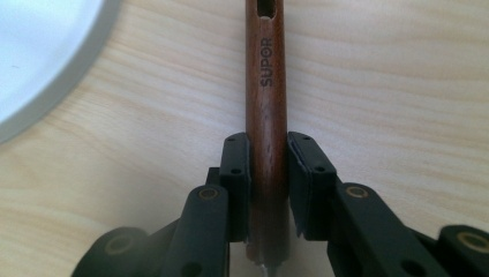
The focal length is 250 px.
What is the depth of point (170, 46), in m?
0.133
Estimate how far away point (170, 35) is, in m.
0.135
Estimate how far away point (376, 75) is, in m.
0.125
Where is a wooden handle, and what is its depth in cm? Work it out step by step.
Location: (266, 251)
Opposite edges: (247, 133), (285, 133)
Apparent size = 285 - 247 = 38 px
Actual size ≈ 1.4 cm
Depth = focal length · actual size / apparent size = 250 · 1.4 / 38 = 9.2 cm
